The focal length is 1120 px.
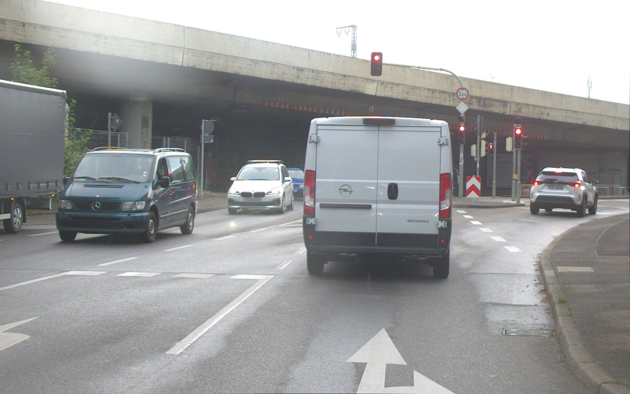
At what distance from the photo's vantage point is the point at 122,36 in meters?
46.6

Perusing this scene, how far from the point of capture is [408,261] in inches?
589

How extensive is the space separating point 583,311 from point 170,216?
12.0m

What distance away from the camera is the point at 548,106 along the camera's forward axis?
2687 inches

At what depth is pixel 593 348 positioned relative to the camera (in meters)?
9.67

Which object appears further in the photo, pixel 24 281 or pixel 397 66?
pixel 397 66

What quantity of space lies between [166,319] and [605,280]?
6.60m

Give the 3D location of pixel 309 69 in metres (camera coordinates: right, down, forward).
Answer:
(-0.15, -5.92, 54.31)

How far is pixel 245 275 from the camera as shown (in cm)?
1624

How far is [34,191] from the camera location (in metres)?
24.6

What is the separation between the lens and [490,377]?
8.90 meters

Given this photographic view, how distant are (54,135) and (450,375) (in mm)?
18228

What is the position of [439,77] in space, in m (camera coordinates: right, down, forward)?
(6.88, -6.23, 61.13)

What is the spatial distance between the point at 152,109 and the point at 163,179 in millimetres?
30308

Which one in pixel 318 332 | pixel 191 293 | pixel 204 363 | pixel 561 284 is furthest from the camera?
pixel 561 284

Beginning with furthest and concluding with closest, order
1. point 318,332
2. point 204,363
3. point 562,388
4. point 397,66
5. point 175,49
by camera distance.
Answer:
point 397,66, point 175,49, point 318,332, point 204,363, point 562,388

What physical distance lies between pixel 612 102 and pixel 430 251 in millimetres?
61446

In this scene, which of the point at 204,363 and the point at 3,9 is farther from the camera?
the point at 3,9

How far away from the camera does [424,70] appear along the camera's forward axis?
198 feet

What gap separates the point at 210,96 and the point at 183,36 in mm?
5124

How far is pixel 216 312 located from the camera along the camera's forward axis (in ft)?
40.0

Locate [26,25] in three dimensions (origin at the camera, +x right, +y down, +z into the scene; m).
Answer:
(-11.12, -6.45, 43.56)

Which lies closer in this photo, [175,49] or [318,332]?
[318,332]
